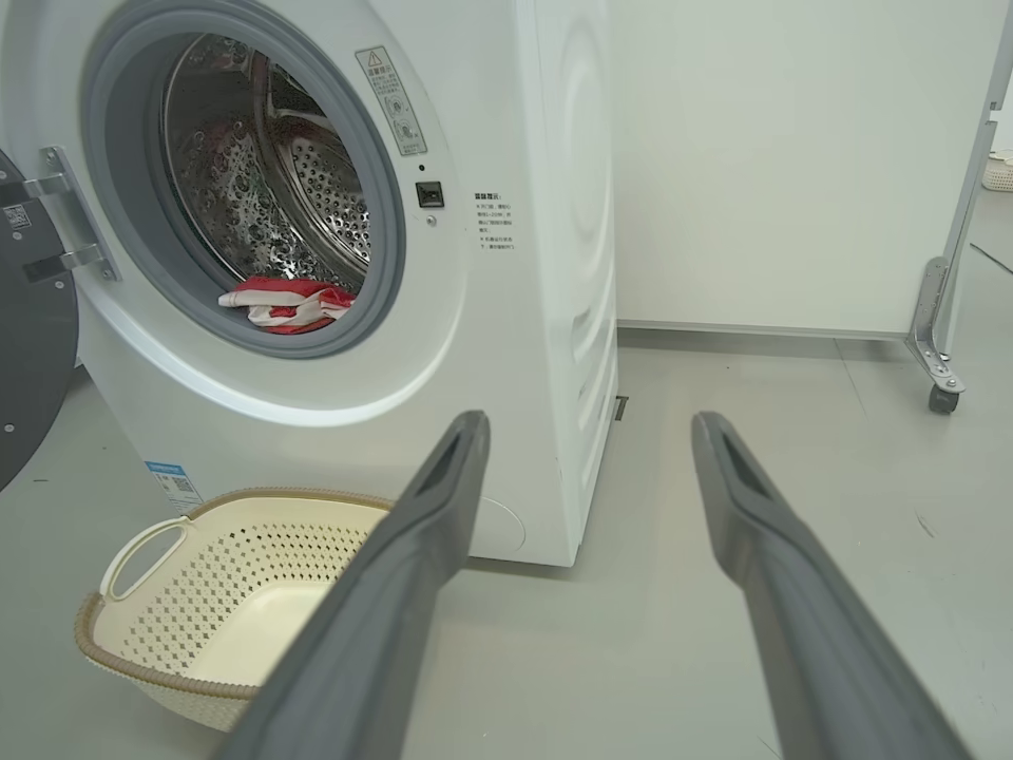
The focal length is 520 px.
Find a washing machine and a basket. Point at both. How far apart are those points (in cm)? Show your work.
Washing machine: pixel (183, 146), depth ~ 55.2 cm
Basket: pixel (192, 631), depth ~ 60.6 cm
Gap across the image ~ 55.2 cm
Depth gap = 60.6 - 55.2 = 5.4 cm
Distance = sqrt(gap across the image**2 + depth gap**2) = sqrt(55.2**2 + 5.4**2) = 55.5 cm
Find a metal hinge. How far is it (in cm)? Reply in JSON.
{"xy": [56, 186], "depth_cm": 50.7}
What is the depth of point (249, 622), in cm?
65.4
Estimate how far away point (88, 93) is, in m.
0.465
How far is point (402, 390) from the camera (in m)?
0.565
